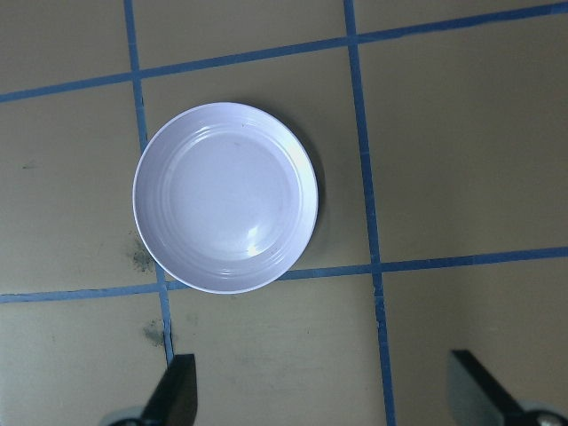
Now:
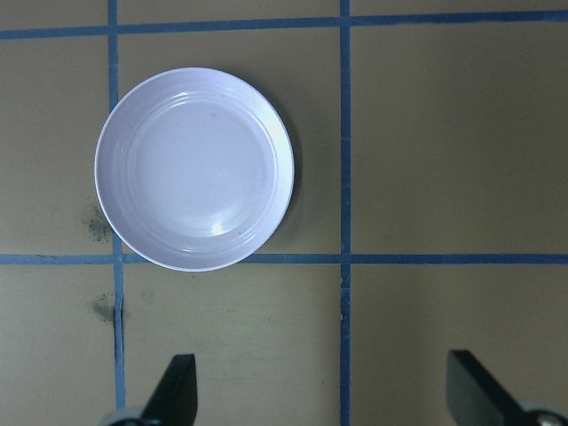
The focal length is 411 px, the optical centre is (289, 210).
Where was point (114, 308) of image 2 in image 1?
[163, 332]
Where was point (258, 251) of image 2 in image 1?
[292, 268]
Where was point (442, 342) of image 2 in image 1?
[480, 341]
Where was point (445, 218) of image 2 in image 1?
[470, 220]
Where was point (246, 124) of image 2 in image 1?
[268, 149]
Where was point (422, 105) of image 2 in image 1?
[436, 111]
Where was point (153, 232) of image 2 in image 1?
[192, 260]
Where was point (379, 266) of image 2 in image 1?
[410, 272]
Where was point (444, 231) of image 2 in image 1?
[471, 232]
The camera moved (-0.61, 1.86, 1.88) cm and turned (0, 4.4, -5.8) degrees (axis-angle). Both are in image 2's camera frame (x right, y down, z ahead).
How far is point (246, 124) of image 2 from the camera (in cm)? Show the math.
Match in image 1: (268, 149)
Lens distortion: small
With the camera's turn undone = (268, 149) rotated by (0, -4.4, 5.8) degrees = (243, 145)
Disparity in y = 145 - 124 = 21 px
Pixels from centre = 145 - 210 = -65 px
Depth = (focal length * move down - pixels from centre * move ahead) / disparity = (411 * 1.86 - (-65) * 1.88) / 21 = (764.46 - (-122.2)) / 21 = 886.66 / 21 = 42.2 cm
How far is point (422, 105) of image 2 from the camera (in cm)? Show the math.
Match in image 1: (436, 111)
Lens distortion: small
With the camera's turn undone = (436, 111) rotated by (0, -4.4, 5.8) degrees = (410, 127)
Disparity in y = 127 - 105 = 22 px
Pixels from centre = 127 - 210 = -83 px
Depth = (focal length * move down - pixels from centre * move ahead) / disparity = (411 * 1.86 - (-83) * 1.88) / 22 = (764.46 - (-156.04)) / 22 = 920.5 / 22 = 41.8 cm
